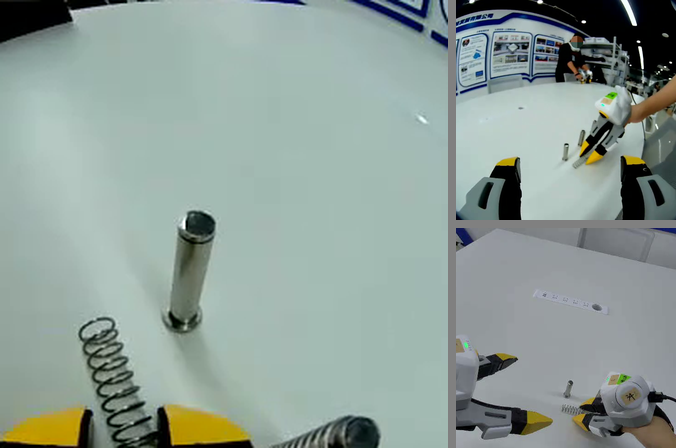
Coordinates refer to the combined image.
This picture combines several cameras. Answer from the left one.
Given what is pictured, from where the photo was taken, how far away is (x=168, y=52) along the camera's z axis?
1.236ft

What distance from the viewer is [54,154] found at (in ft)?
0.700

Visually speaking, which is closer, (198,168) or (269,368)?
(269,368)

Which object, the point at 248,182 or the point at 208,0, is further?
the point at 208,0

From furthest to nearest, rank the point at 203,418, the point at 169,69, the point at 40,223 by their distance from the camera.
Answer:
the point at 169,69
the point at 40,223
the point at 203,418

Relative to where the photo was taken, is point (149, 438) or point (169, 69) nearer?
point (149, 438)

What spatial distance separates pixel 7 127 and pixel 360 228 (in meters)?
0.265

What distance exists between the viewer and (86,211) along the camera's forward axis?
0.181 meters

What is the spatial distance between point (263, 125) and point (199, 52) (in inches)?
7.03

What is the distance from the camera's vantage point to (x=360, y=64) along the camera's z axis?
47.6 cm

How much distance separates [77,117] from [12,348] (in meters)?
0.192

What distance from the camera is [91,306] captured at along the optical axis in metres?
0.142

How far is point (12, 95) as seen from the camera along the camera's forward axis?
0.900 feet

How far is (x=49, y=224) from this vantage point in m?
0.170

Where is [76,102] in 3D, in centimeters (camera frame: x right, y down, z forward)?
(-12.0, -10.6, 26.9)

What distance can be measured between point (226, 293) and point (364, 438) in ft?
0.327

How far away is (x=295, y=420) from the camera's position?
4.85 inches

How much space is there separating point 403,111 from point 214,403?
391 millimetres

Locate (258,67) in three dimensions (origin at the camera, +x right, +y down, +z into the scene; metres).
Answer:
(0.047, -0.175, 0.375)

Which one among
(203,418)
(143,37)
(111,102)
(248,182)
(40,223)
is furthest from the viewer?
(143,37)

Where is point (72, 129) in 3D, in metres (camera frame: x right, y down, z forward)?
(-0.109, -0.072, 0.237)

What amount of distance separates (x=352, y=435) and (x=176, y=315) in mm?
87

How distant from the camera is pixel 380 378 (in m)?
0.141
